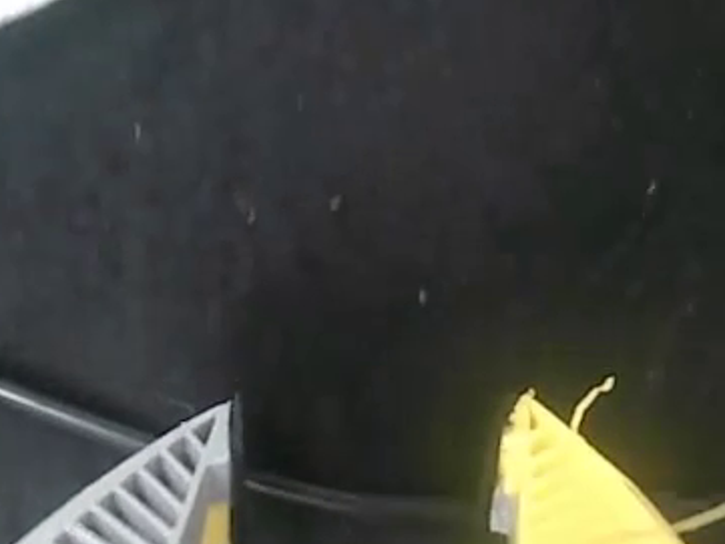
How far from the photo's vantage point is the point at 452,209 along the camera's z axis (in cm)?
12.1

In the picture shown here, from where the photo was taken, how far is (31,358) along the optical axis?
0.119 metres

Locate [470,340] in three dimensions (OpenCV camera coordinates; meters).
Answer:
(0.015, 0.009, 0.123)

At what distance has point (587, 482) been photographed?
106 mm

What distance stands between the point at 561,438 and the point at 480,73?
4.8 centimetres

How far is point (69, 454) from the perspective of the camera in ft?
0.394

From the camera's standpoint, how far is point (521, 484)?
10.9 centimetres

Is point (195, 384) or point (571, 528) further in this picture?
point (195, 384)

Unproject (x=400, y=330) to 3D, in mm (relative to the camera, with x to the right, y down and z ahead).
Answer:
(5, 8, 122)

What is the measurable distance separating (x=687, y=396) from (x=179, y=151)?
7.6 cm

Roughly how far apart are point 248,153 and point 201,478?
0.136 feet

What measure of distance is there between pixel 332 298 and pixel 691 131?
0.169ft

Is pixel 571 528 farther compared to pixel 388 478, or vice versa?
pixel 388 478

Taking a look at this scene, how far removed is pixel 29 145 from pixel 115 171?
0.011 metres

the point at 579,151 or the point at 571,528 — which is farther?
the point at 579,151

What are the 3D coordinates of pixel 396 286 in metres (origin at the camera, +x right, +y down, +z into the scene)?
(0.005, 0.002, 0.121)

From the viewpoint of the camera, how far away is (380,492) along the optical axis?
0.408 ft

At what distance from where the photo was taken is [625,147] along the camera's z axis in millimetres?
121

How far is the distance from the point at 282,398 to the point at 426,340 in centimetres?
2.1

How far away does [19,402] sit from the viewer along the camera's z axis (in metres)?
0.119

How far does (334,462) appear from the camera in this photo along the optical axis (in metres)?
0.123
